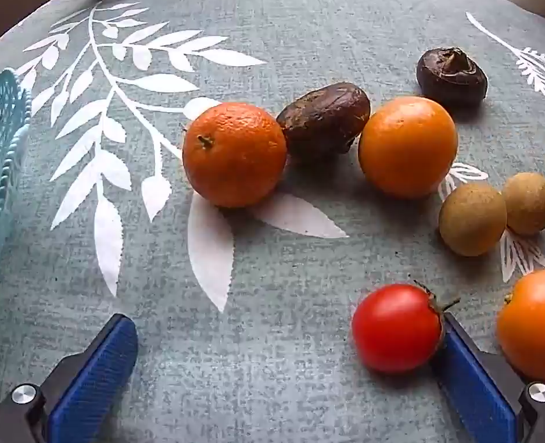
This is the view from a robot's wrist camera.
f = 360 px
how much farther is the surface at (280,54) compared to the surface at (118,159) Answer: 0.041 m
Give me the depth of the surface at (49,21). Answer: 0.278 m
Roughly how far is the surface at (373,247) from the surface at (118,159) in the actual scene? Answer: 0.123 m
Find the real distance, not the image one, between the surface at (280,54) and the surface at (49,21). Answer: 0.273 m
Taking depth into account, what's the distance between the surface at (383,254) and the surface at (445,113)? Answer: 0.061 m
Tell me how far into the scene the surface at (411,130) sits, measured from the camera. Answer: 0.118 m
